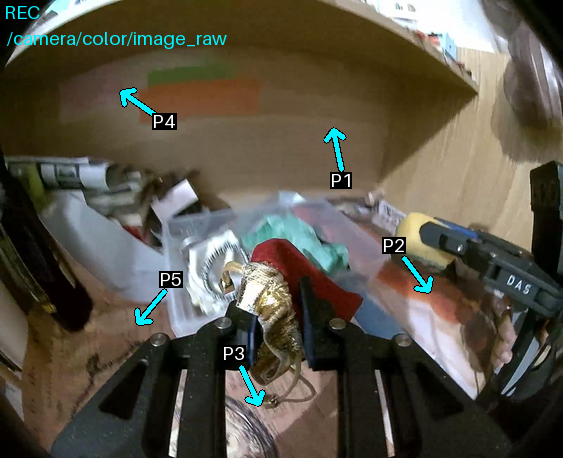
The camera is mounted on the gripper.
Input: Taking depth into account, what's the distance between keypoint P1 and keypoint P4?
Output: ~403 mm
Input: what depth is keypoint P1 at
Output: ~401 mm
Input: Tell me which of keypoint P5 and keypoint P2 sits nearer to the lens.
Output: Keypoint P5
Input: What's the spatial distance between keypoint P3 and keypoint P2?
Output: ~294 mm
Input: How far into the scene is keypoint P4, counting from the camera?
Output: ~226 mm
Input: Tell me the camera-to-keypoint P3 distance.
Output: ~153 mm
